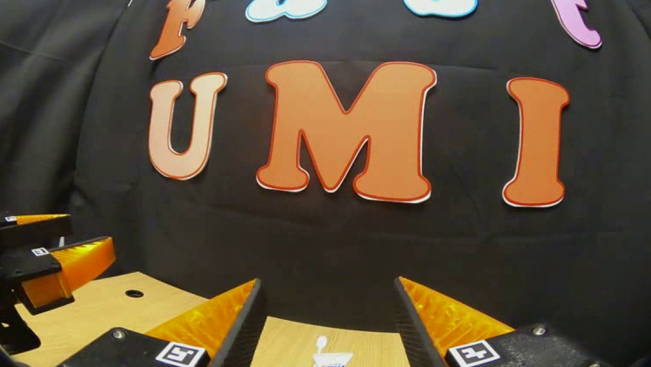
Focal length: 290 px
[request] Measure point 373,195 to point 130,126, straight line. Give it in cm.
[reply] 72.6
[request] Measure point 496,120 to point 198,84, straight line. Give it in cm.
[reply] 65.2
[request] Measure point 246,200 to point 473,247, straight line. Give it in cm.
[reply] 45.8
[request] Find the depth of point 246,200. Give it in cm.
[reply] 55.8
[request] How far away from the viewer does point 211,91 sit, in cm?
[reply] 56.9
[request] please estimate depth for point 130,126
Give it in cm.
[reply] 66.6
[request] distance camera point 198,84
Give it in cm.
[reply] 58.3
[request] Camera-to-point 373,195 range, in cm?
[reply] 47.9
